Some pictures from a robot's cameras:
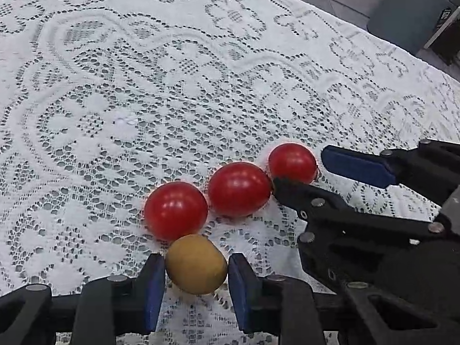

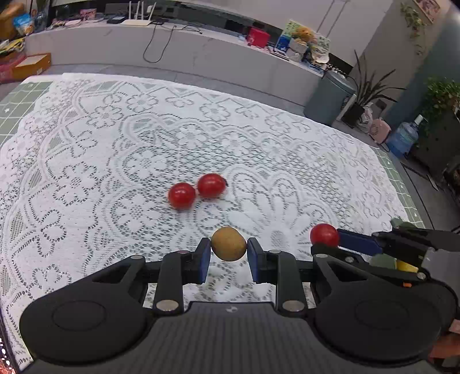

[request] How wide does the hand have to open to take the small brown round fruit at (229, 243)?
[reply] 2.7 cm
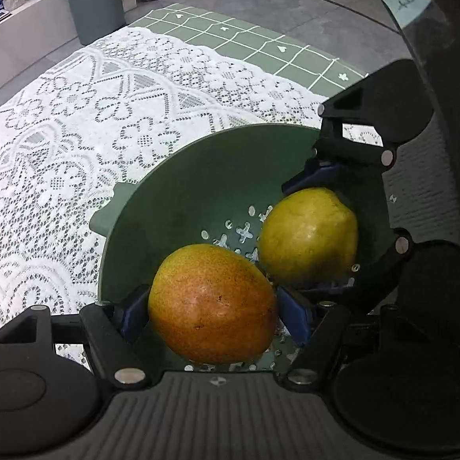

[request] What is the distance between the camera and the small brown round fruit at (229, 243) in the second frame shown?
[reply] 14.6 cm
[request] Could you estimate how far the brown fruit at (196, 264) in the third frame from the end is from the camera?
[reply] 14.6 cm
